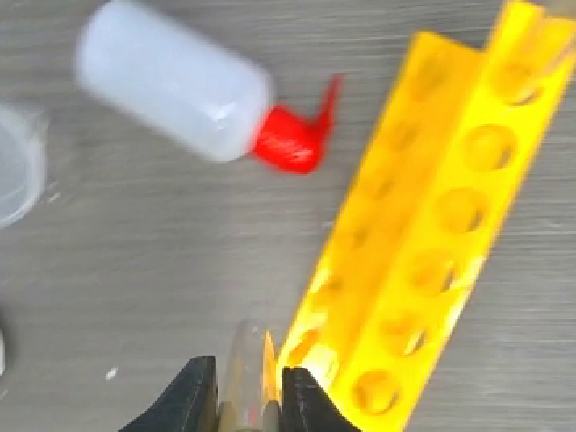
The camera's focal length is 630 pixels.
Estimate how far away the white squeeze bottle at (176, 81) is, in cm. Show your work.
Actual span: about 14.9 cm
Edges: (77, 43), (322, 138)
Apparent span = sqrt((322 - 77)^2 + (138 - 43)^2) = 263 px
Depth = focal length * actual span / apparent span = 630 * 14.9 / 263 = 35.7 cm
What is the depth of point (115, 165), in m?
0.413
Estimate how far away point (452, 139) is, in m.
0.294
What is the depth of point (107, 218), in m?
0.416
